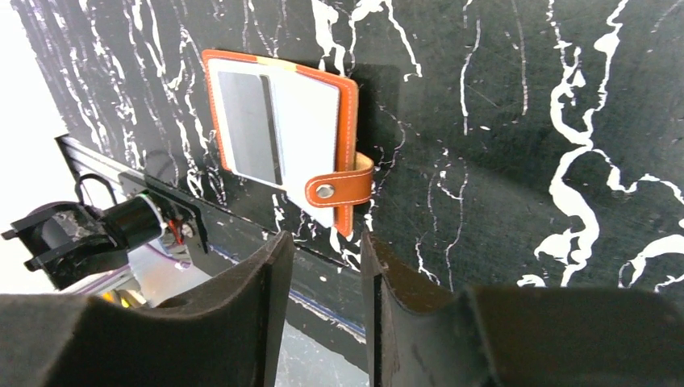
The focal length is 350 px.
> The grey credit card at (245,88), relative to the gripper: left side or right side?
left
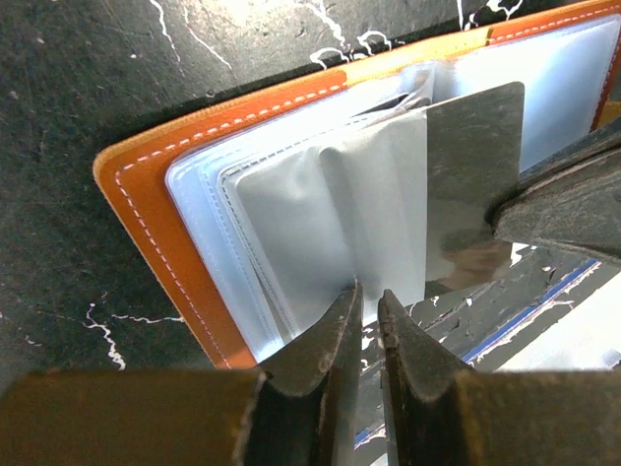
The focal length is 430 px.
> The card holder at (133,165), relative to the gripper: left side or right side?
left
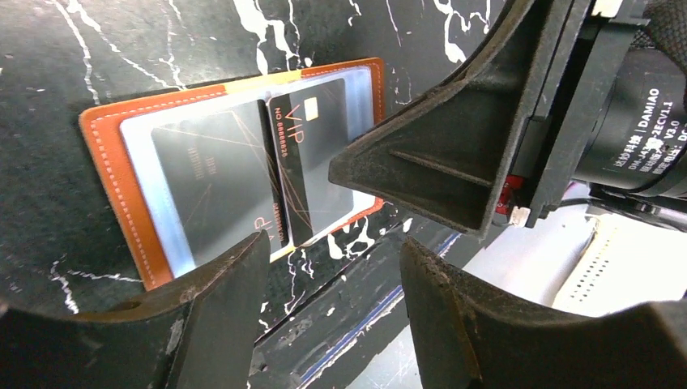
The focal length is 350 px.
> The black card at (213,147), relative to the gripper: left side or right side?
left
